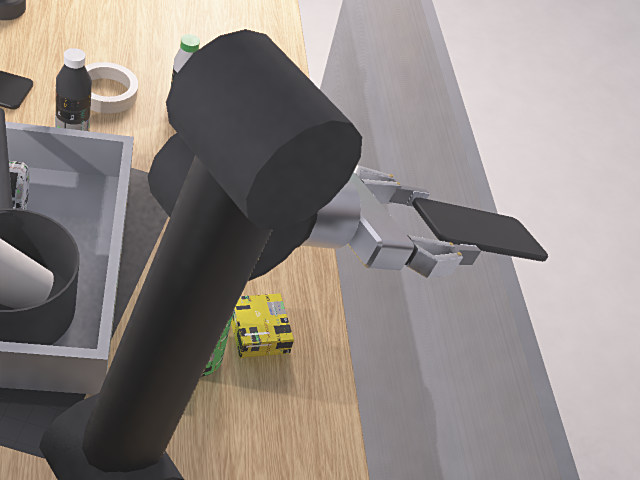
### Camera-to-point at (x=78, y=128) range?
about 4.9 ft

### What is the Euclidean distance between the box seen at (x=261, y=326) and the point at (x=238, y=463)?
about 0.6 ft

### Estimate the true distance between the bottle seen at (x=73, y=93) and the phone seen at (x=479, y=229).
about 2.2 ft

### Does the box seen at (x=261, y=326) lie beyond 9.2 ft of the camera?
nope

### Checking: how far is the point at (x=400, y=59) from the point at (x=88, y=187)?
about 1.8 ft

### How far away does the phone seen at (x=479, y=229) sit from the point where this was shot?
about 3.5 ft

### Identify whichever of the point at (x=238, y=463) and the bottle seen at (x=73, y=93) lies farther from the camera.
the bottle seen at (x=73, y=93)

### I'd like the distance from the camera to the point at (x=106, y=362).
about 3.9 ft

